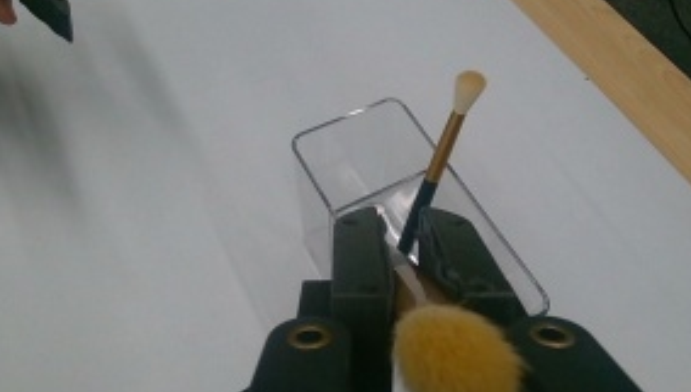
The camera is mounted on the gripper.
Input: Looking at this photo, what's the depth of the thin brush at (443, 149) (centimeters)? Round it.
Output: 24cm
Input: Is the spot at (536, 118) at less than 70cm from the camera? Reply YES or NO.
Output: YES
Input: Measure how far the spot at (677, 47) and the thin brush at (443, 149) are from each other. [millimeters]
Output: 1457mm
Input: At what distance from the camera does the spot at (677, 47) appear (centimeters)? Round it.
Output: 138cm
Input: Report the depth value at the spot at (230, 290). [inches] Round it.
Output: 13in
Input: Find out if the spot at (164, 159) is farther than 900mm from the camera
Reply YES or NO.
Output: NO
